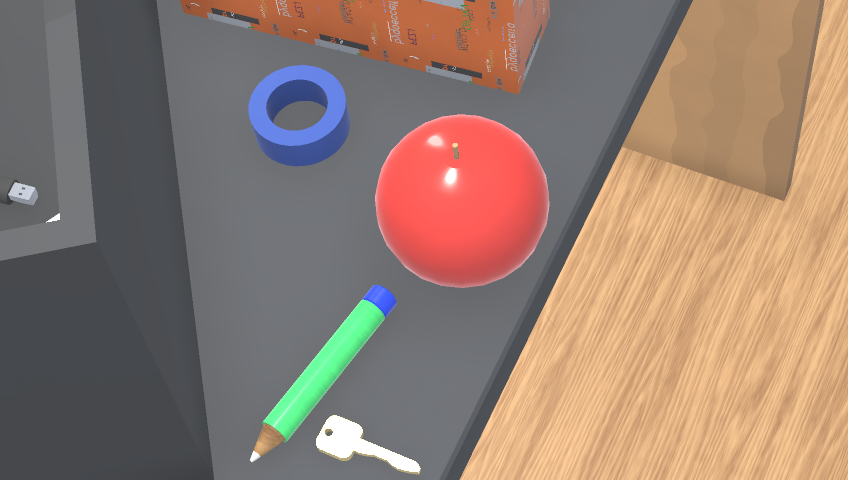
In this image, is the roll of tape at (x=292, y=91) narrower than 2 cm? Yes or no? No.
